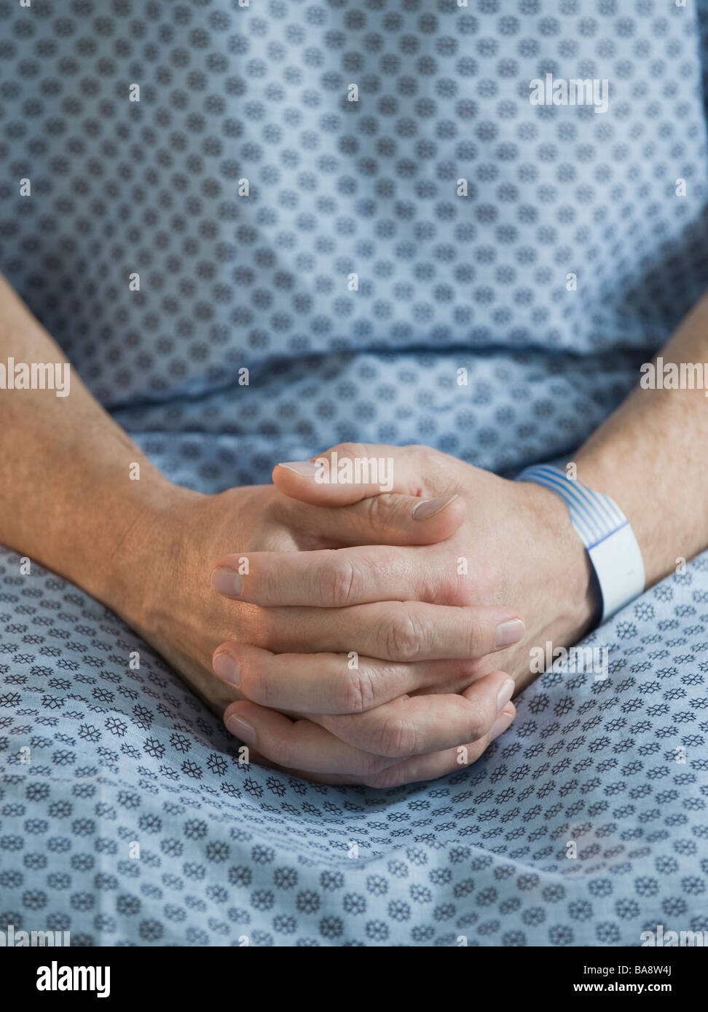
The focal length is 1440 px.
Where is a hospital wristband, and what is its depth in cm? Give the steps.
Location: (598, 536)
Edge pixels: (549, 464), (636, 595)
Size in pixels = sqrt((636 - 549)**2 + (595 - 464)**2) = 157 px
Actual size ~ 5.8 cm
Distance from the camera = focal length * actual size / size in pixels = 1440 * 5.8 / 157 = 53.2 cm
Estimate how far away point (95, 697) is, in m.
0.473
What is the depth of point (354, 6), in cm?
57.7
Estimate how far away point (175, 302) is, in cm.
58.5
